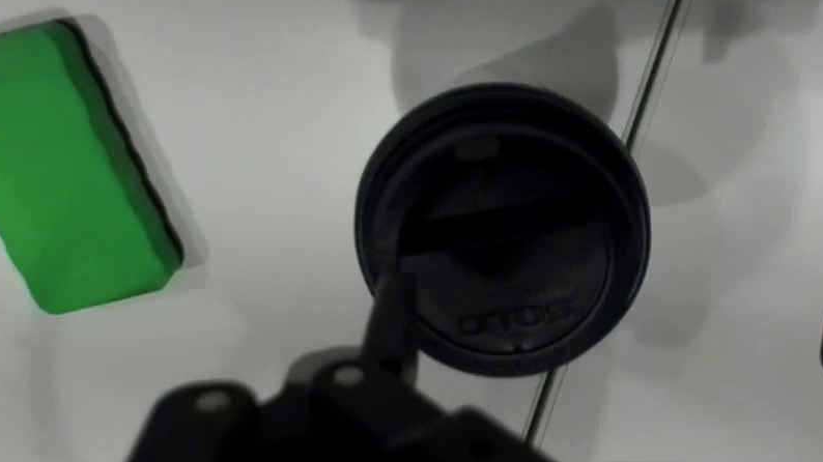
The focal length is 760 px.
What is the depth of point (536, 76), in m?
0.283
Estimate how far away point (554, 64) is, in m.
0.281
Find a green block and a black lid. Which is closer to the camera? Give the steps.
Green block: at (11, 93), depth ~ 26.2 cm
Black lid: at (500, 200), depth ~ 18.6 cm
Depths: 18.6 < 26.2
Closer: black lid
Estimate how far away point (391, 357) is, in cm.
12.6
